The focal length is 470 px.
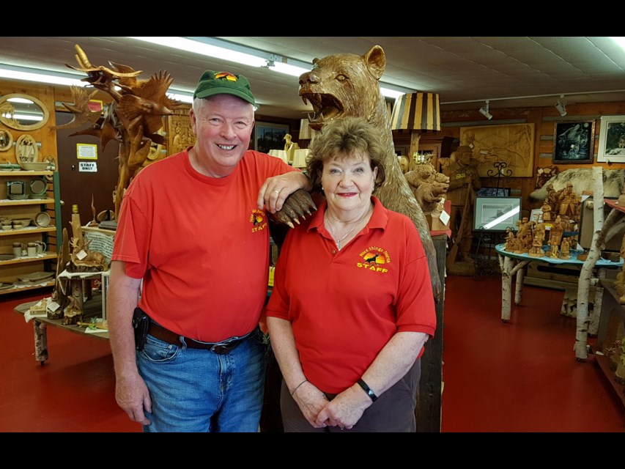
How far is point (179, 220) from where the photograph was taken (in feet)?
5.18

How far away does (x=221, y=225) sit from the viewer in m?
1.61

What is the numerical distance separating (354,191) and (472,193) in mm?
8240

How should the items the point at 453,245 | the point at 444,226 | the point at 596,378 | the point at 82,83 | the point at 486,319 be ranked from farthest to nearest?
1. the point at 453,245
2. the point at 82,83
3. the point at 486,319
4. the point at 596,378
5. the point at 444,226

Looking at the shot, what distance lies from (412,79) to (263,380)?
556 centimetres

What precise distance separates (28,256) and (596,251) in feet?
24.1

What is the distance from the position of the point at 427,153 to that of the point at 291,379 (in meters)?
8.51

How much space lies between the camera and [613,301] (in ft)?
15.2

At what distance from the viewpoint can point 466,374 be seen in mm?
4365

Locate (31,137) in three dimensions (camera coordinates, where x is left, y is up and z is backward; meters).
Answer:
(4.21, 1.45, -7.06)

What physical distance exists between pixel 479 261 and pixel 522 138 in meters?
2.49

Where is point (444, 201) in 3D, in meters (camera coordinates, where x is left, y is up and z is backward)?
(-0.75, 0.19, -2.71)

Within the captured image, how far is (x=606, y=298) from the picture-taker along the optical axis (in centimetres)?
493

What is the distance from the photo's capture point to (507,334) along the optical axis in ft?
17.8

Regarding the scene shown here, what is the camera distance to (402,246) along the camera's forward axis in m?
1.52

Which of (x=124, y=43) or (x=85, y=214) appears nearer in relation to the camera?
(x=124, y=43)

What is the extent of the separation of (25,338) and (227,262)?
4559 millimetres

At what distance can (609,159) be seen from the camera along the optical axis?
26.7 ft

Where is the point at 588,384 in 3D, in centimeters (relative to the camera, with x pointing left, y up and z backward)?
(-247, -134, -424)

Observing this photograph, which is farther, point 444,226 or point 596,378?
point 596,378

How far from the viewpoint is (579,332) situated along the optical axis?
15.5 ft

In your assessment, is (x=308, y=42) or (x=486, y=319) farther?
(x=486, y=319)

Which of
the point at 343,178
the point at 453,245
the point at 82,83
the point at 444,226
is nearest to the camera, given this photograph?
the point at 343,178
